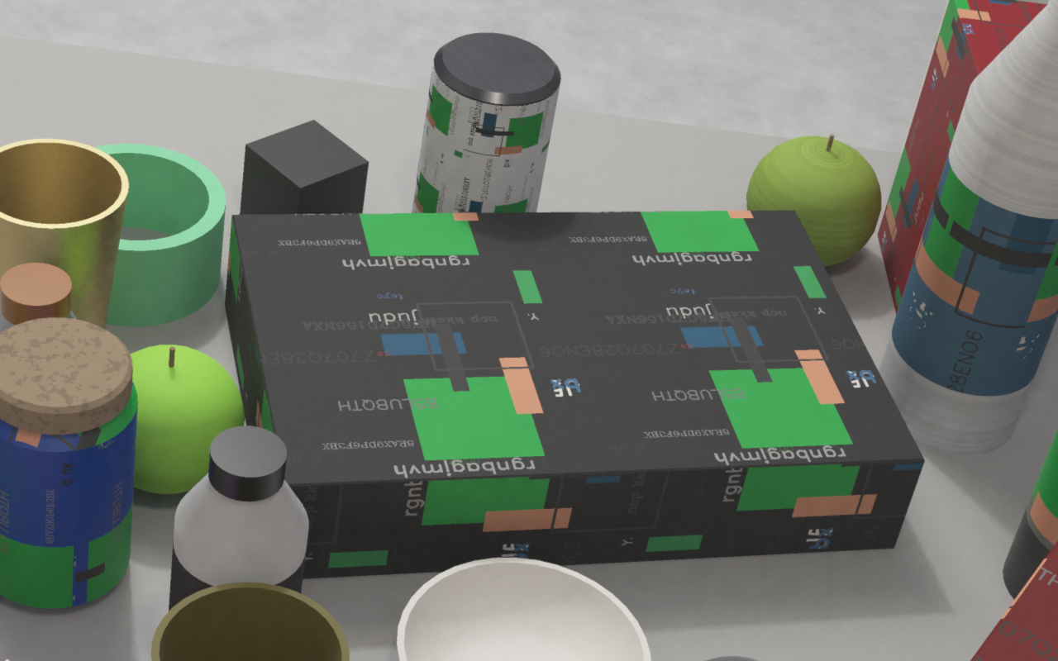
Between the box at (562, 388) and the can at (486, 126), the distance is 15.8 centimeters.
Of the block at (302, 173) and the bottle at (240, 519), the camera is closer to the bottle.
The range from the camera to the can at (486, 126) is 109.9 centimeters.
